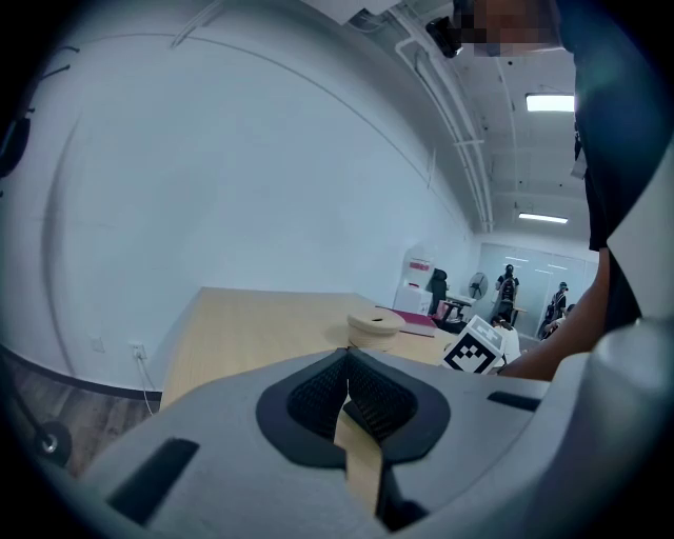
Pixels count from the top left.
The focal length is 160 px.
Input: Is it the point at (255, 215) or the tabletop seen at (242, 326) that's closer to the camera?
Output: the tabletop seen at (242, 326)
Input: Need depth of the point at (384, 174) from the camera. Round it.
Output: ~4 feet
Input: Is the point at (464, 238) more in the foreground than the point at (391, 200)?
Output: nope
